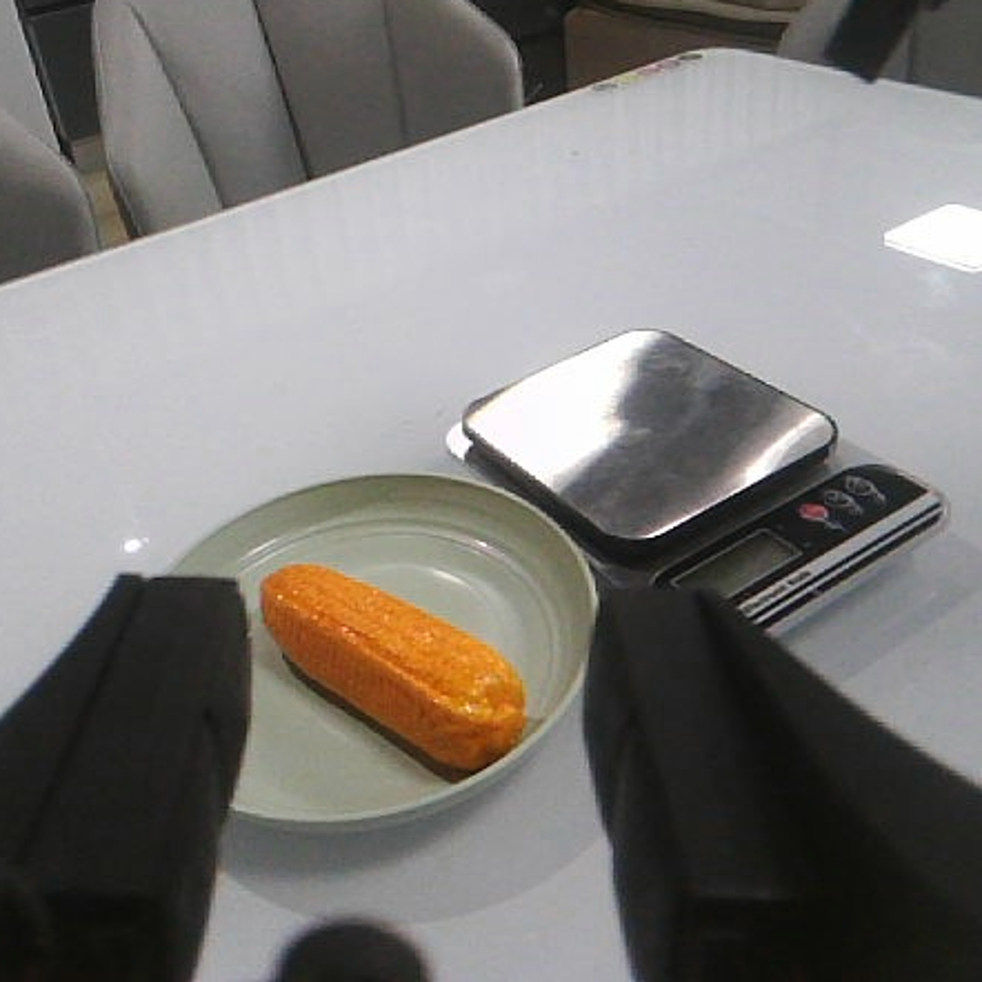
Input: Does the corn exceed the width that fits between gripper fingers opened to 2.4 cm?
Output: yes
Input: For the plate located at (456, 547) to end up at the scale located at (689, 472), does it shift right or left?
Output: right
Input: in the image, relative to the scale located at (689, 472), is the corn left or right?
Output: left
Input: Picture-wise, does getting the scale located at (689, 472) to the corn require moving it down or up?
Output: down
